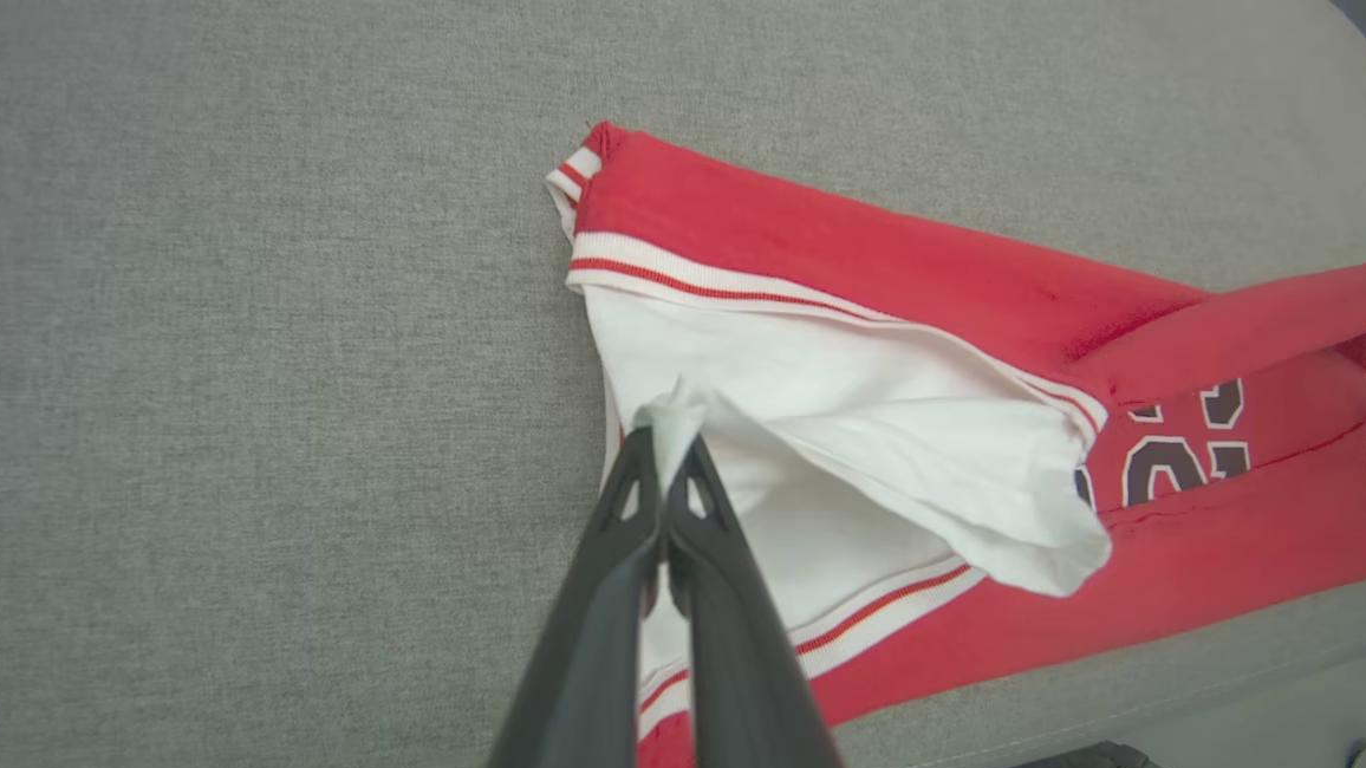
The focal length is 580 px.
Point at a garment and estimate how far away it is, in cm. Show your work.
Pixel: (1218, 397)
Edge pixels: (917, 697), (997, 238)
Span in the image = √((997 - 917)² + (697 - 238)²) = 466 px
Actual span ≈ 17.7 cm
Depth = focal length × actual span / span in the image = 580 × 17.7 / 466 = 22.0 cm
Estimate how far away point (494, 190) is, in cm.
19.1
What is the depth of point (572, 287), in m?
0.180
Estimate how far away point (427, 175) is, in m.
0.188
